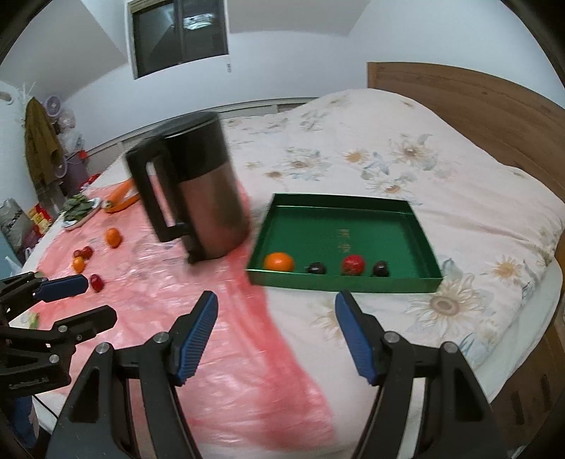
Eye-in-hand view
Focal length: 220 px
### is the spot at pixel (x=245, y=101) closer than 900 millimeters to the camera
No

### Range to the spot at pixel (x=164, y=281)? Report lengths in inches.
~12.7 inches

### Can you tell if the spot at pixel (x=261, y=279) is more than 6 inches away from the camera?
Yes

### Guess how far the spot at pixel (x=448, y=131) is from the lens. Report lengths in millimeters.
~550 millimeters

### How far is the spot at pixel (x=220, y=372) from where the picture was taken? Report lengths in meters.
~0.194 meters

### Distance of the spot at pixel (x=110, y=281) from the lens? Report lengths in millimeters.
~322 millimeters

